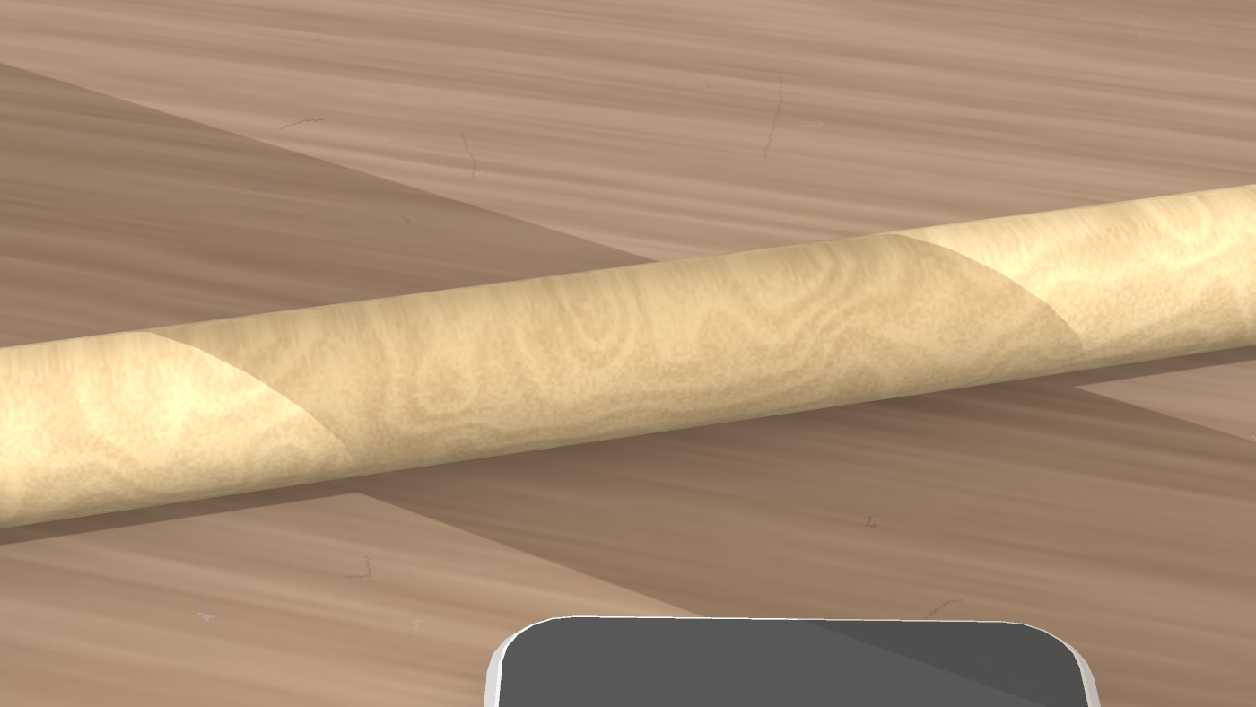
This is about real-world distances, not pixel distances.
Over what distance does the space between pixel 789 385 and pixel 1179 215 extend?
6.6 cm

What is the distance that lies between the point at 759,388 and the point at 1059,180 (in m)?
0.101

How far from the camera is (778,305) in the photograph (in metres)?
0.337

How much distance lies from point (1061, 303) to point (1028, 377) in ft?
0.050

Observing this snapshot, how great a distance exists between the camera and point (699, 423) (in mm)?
344

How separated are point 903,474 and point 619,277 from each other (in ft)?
0.165

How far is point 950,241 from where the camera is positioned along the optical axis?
0.347 meters

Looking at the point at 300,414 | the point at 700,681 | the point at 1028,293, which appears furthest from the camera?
the point at 1028,293

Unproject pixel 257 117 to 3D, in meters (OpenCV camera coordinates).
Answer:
(-0.068, -0.044, 0.433)

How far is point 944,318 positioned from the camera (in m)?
0.342

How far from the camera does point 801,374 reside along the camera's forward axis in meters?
0.339

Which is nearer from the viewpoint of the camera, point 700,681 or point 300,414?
point 700,681

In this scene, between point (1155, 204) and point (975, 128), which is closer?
point (1155, 204)

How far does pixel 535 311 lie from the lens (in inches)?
13.06

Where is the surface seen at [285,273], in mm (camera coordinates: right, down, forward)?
(-57, -13, 388)

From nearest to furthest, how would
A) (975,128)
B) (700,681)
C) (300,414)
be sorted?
(700,681) < (300,414) < (975,128)

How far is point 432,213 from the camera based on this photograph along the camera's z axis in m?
0.404

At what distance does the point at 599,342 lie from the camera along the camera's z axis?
1.087ft

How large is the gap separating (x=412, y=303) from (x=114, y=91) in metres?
0.135

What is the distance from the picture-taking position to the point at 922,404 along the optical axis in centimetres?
35.7

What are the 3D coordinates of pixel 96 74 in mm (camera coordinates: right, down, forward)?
(-102, -53, 448)

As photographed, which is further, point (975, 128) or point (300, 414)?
point (975, 128)

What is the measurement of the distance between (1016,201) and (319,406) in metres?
0.144
